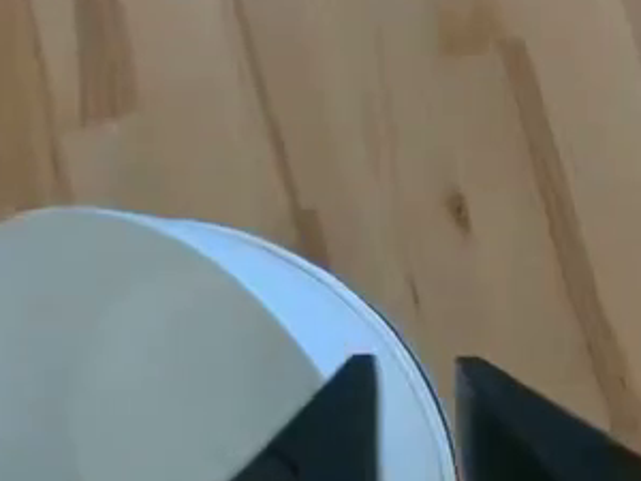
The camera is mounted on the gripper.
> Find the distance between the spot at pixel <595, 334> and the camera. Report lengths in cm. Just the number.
28.7
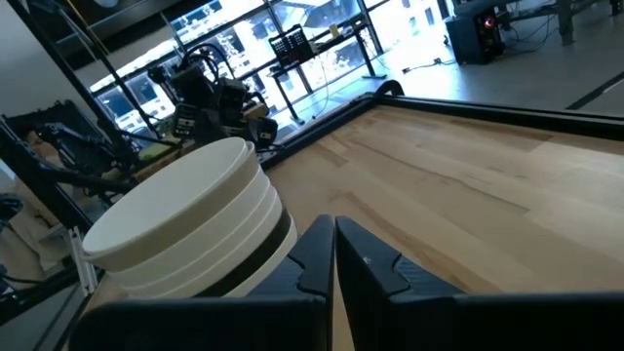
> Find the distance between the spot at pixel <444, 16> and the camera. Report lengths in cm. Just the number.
363.9
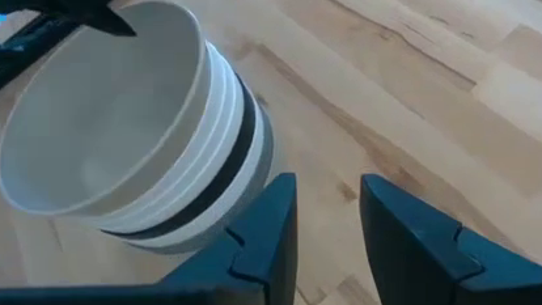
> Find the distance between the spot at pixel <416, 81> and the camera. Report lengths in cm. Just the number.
38.5
